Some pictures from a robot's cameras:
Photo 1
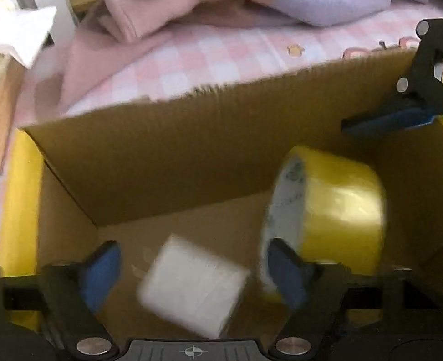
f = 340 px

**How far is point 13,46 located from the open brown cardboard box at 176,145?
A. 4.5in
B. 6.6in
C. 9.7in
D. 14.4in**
B. 6.6in

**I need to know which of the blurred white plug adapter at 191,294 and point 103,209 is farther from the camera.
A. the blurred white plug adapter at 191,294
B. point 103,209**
B. point 103,209

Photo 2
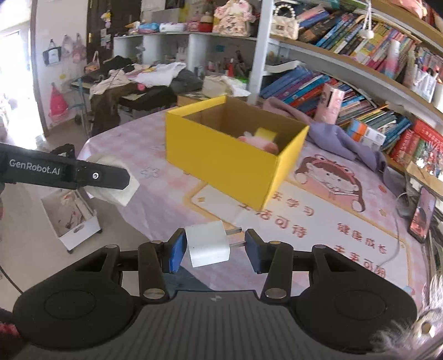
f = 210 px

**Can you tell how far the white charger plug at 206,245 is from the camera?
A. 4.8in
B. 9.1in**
A. 4.8in

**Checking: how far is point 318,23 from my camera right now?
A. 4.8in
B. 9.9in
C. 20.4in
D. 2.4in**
C. 20.4in

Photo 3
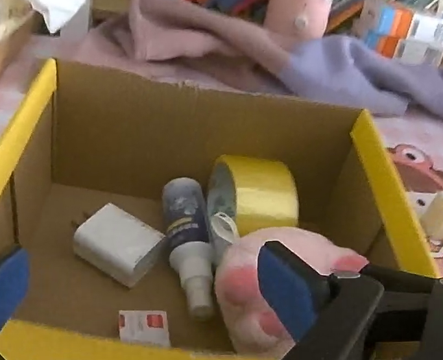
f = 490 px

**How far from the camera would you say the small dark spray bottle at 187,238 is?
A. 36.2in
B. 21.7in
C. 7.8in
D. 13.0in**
D. 13.0in

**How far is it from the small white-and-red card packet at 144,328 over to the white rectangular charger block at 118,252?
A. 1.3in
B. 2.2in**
B. 2.2in

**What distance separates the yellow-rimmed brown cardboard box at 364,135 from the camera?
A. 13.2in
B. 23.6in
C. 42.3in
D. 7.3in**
A. 13.2in

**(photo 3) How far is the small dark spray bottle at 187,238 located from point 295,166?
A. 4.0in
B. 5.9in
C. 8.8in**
A. 4.0in

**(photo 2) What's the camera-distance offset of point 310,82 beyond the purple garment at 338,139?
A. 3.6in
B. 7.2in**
A. 3.6in

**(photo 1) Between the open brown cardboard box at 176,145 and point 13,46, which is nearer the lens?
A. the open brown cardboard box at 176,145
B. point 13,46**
A. the open brown cardboard box at 176,145

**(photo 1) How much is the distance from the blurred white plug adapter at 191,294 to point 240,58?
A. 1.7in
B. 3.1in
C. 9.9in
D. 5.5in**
C. 9.9in

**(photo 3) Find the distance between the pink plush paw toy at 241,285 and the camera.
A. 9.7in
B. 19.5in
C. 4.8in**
A. 9.7in

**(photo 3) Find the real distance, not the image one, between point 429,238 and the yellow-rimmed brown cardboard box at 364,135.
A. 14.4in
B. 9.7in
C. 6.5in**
C. 6.5in

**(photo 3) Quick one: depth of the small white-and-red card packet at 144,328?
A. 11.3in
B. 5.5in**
A. 11.3in

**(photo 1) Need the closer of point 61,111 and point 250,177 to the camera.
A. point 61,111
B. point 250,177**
B. point 250,177

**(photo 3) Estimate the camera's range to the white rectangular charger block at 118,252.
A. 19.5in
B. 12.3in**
B. 12.3in

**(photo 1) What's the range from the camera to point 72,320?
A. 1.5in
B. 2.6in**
B. 2.6in

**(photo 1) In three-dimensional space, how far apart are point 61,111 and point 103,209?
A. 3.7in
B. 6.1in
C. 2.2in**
B. 6.1in

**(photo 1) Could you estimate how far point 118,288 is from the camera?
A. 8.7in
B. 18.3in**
A. 8.7in

